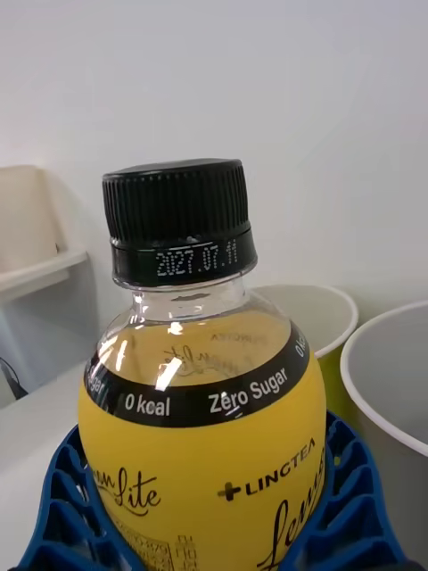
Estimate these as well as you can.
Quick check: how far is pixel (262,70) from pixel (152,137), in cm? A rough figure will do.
about 23 centimeters
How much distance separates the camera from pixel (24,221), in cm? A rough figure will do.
about 85 centimeters
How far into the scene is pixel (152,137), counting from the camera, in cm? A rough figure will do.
about 56 centimeters
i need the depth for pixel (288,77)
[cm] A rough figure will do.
about 38 centimeters
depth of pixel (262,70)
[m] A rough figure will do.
about 0.39 meters
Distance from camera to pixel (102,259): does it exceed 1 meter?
no
